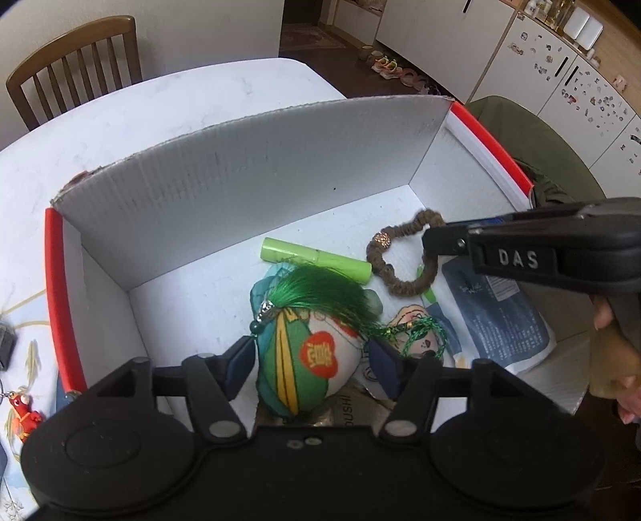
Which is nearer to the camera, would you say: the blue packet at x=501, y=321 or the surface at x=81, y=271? The surface at x=81, y=271
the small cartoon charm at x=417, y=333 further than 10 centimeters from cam Yes
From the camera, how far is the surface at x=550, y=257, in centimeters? 7.8 centimeters
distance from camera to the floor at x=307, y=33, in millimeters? 2013 millimeters
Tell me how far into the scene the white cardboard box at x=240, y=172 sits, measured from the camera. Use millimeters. 163 millimeters
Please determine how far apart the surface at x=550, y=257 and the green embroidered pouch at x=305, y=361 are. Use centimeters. 11.1 centimeters
